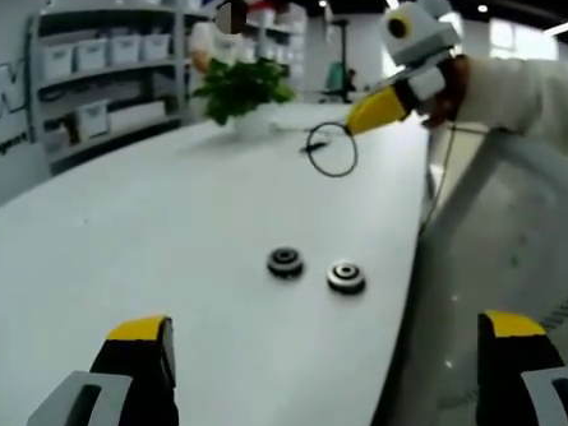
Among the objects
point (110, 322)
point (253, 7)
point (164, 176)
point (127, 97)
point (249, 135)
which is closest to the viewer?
point (110, 322)

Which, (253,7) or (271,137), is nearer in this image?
(271,137)

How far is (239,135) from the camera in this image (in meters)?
0.97

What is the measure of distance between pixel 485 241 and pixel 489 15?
5.89 m

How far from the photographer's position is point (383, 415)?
0.552ft

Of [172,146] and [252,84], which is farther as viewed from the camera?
[172,146]

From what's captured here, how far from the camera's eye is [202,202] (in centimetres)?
51.6

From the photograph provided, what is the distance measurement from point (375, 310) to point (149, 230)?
0.38m

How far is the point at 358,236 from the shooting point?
0.38 m

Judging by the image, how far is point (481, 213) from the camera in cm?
25.3

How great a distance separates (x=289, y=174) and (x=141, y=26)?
2807mm

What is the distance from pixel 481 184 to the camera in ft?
0.88

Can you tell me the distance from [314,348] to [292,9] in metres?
5.16

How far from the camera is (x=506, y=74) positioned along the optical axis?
0.19 meters

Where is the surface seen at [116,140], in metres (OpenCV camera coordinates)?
(-1.772, -0.698, 2.374)

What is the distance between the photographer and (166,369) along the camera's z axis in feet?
0.26

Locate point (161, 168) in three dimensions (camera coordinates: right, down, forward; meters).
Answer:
(-0.364, -0.122, 0.734)

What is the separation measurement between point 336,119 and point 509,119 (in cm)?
112.2

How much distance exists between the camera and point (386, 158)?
70.0 cm

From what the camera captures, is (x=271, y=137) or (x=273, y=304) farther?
(x=271, y=137)

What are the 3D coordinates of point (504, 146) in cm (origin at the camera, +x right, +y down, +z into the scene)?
(25.6, -7.6, 23.3)

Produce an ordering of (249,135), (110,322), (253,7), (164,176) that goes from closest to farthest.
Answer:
(110,322), (164,176), (249,135), (253,7)

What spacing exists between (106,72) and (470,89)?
2379mm
